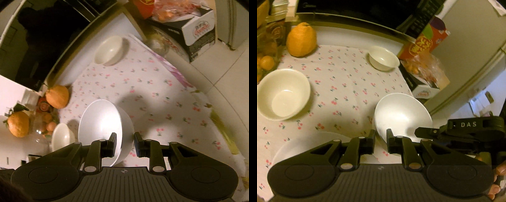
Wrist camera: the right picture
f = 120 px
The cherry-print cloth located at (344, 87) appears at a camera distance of 25.9 cm.
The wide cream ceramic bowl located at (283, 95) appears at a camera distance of 17.2 cm.
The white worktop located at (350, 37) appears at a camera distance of 34.4 cm.
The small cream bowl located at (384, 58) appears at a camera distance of 38.5 cm.
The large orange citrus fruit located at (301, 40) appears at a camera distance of 19.7 cm.
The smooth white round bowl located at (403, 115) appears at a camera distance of 21.6 cm.
